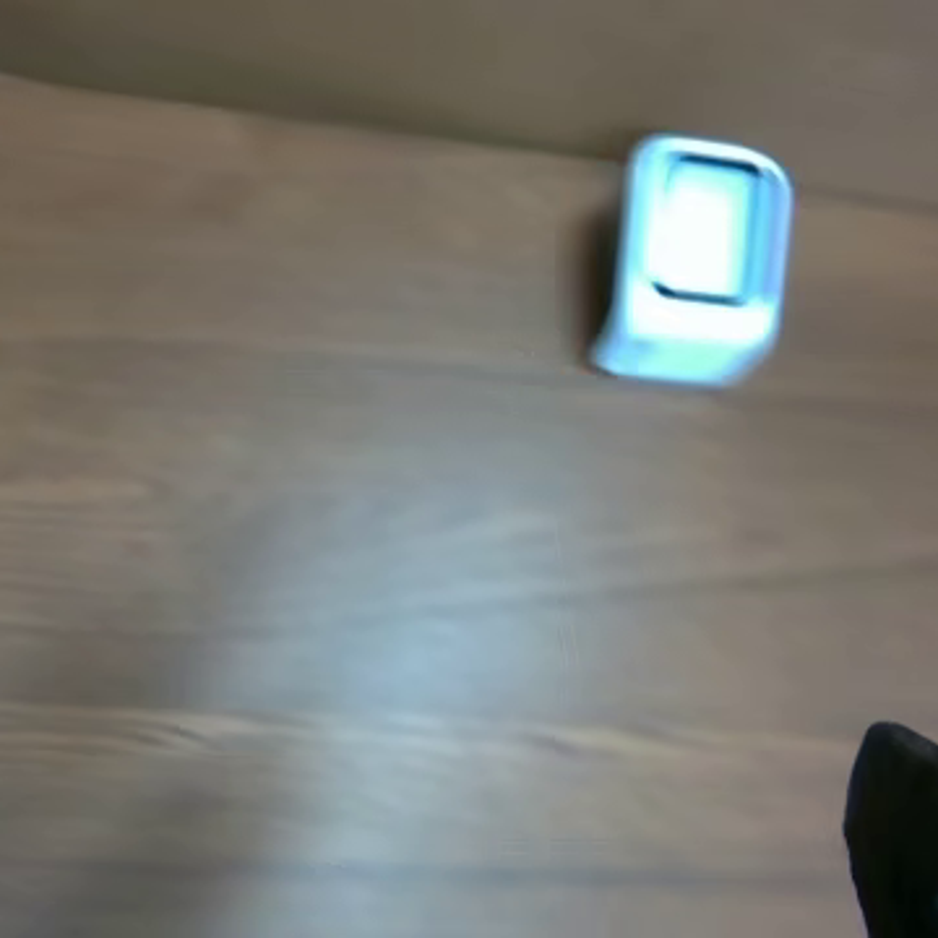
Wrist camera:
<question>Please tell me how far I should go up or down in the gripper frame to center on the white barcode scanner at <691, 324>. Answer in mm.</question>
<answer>65 millimetres down</answer>
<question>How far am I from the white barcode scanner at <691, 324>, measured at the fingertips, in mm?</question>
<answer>442 millimetres</answer>
